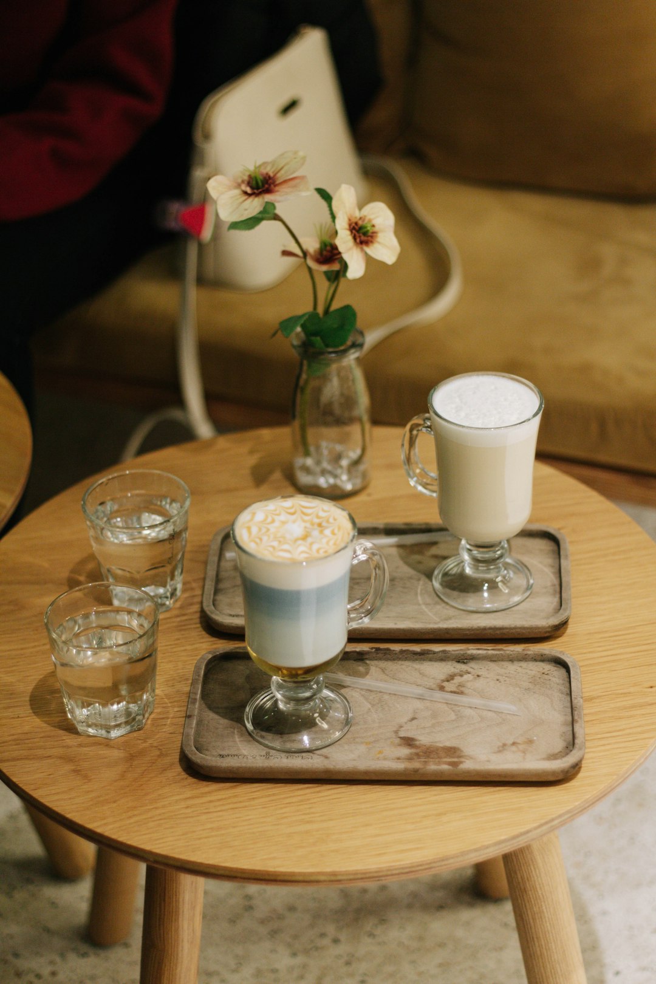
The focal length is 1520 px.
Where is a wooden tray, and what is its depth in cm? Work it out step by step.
Position in the image: (403, 717)
Opposite edges: (185, 723), (580, 714)
Size in pixels = √((580 - 185)² + (723 - 714)²) = 395 px
Physical size ≈ 24.4 cm
Depth = focal length · physical size / size in pixels = 1520 · 24.4 / 395 = 93.9 cm
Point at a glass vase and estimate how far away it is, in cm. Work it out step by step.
Position in the image: (331, 419)
Opposite edges: (330, 498), (331, 348)
Size in pixels = √((331 - 330)² + (498 - 348)²) = 150 px
Physical size ≈ 11.4 cm
Depth = focal length · physical size / size in pixels = 1520 · 11.4 / 150 = 115.5 cm
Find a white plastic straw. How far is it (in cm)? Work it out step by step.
Position in the image: (420, 693)
Opposite edges: (324, 675), (519, 712)
Size in pixels = √((519 - 324)² + (712 - 675)²) = 198 px
Physical size ≈ 12.6 cm
Depth = focal length · physical size / size in pixels = 1520 · 12.6 / 198 = 96.7 cm
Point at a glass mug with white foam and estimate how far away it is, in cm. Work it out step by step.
Position in the image: (300, 613)
Opposite edges: (298, 751), (304, 497)
Size in pixels = √((304 - 298)² + (751 - 497)²) = 254 px
Physical size ≈ 15.2 cm
Depth = focal length · physical size / size in pixels = 1520 · 15.2 / 254 = 91.0 cm
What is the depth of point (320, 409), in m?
1.158
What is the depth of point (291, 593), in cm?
88.3
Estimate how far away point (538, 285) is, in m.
1.655
